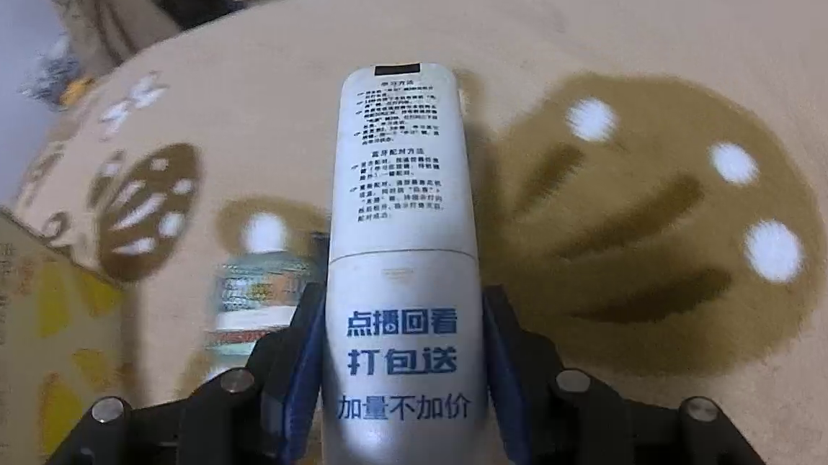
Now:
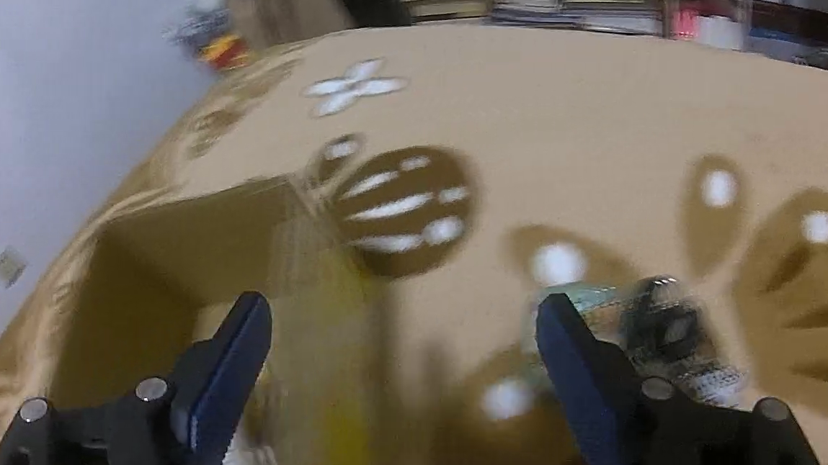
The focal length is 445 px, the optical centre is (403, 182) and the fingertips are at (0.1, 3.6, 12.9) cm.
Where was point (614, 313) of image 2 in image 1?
[287, 279]
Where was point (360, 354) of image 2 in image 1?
[96, 360]
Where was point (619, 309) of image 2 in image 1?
[292, 273]
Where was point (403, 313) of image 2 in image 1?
[143, 311]
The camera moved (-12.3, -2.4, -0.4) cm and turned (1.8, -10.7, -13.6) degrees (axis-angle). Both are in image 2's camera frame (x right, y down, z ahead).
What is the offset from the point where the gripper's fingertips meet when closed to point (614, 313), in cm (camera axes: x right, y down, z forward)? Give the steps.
In image 1: (287, 279)
Lens distortion: too large to triangulate
Depth: about 18.5 cm
Right of the camera: about 9.9 cm
Down from the camera: about 6.1 cm
Offset = (right, down, depth) - fingertips = (9.9, 6.1, 18.5) - (0.1, 3.6, 12.9) = (9.8, 2.5, 5.6) cm
Between the fingers? no
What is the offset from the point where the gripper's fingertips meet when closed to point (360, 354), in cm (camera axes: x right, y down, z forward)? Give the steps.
In image 1: (96, 360)
Lens distortion: too large to triangulate
Depth: about 20.3 cm
Right of the camera: about -2.0 cm
Down from the camera: about 8.3 cm
Offset = (right, down, depth) - fingertips = (-2.0, 8.3, 20.3) - (0.1, 3.6, 12.9) = (-2.1, 4.7, 7.4) cm
Between the fingers? no
